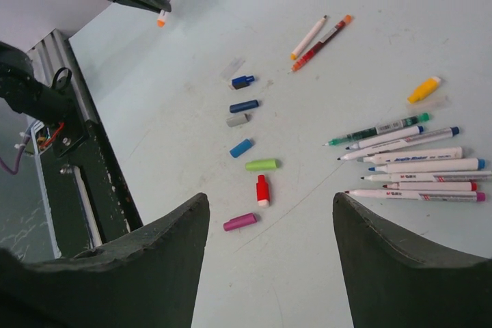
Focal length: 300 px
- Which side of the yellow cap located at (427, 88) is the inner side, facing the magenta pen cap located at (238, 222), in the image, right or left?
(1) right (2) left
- (2) left
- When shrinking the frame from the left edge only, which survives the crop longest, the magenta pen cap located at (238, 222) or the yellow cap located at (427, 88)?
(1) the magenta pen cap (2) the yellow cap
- (2) the yellow cap
